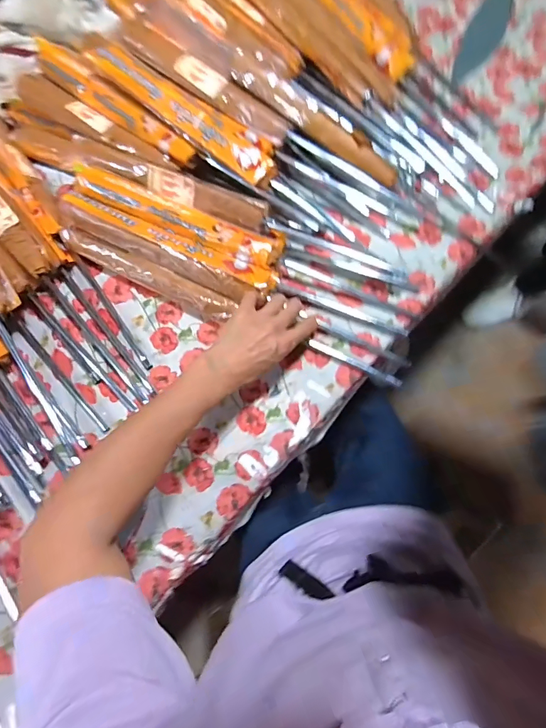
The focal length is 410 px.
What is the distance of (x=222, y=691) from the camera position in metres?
0.30

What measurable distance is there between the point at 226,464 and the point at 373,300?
31.2 centimetres

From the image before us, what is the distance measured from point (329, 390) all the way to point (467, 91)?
619 mm

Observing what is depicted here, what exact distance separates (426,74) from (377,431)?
25.72 inches

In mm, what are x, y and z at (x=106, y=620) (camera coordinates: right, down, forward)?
(-115, 177, 279)

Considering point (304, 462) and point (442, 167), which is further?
point (442, 167)

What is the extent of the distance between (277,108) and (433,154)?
260 mm

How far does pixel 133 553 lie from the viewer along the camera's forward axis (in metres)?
0.50

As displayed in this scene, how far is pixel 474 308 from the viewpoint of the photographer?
1414mm

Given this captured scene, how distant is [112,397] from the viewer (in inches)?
22.19

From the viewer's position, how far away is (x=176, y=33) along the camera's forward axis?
0.64 metres

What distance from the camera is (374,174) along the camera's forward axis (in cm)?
61.6

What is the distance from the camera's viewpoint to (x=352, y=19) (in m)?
0.69

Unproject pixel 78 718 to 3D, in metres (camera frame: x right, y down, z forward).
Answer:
(-0.113, 0.205, 0.234)

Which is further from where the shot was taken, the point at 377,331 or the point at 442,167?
the point at 442,167

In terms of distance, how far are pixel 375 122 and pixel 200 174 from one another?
29.6 cm

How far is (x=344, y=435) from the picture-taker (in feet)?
2.42

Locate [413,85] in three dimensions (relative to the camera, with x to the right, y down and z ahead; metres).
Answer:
(0.247, -0.491, 0.713)

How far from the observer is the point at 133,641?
277 mm

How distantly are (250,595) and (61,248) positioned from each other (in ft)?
1.91
